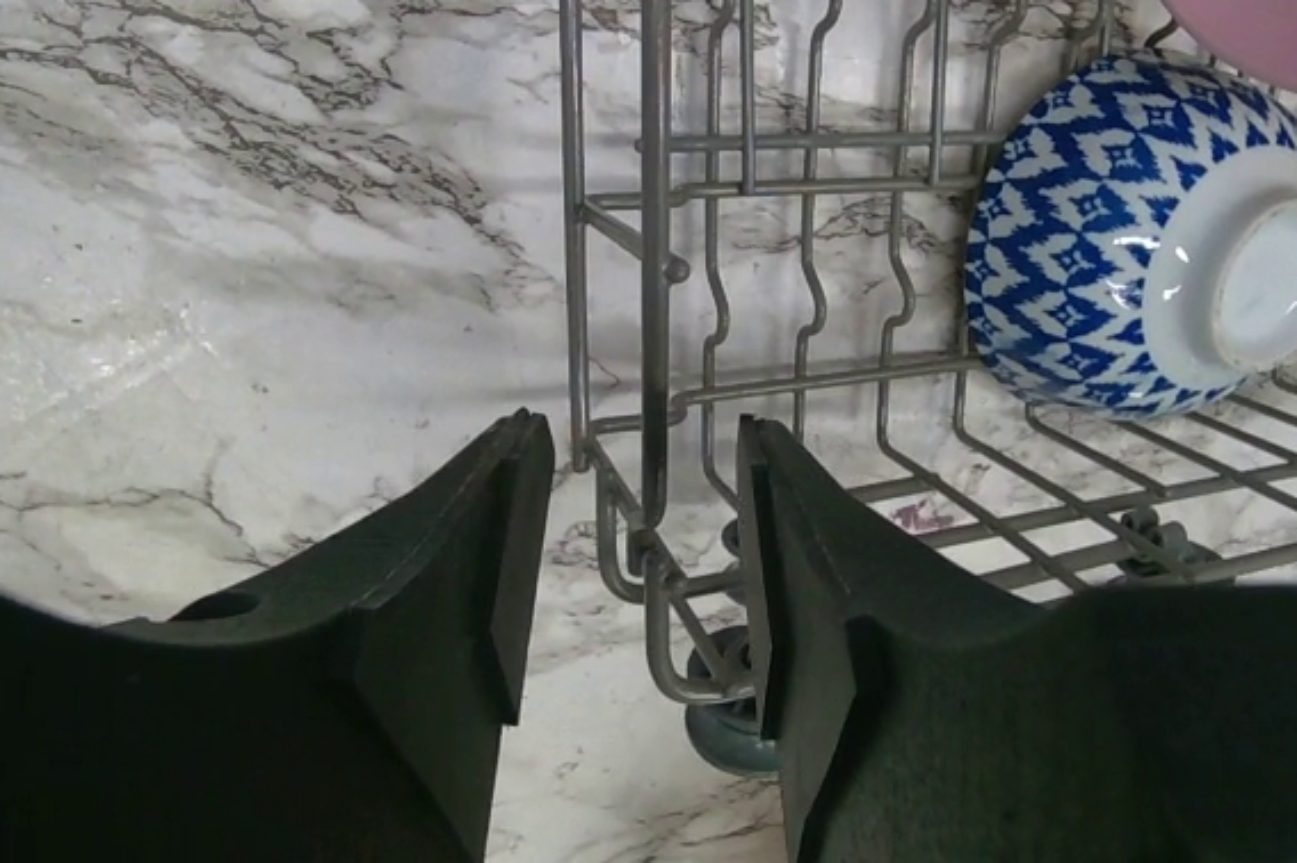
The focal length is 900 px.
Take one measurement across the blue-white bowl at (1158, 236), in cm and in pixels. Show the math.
Actual span ≈ 10.2 cm
Edges: (1127, 415), (1190, 62)
Span in pixels = √((1190 − 1127)² + (415 − 62)²) = 359 px
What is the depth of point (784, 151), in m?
0.250
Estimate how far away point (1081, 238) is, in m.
0.238
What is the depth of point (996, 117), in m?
0.269
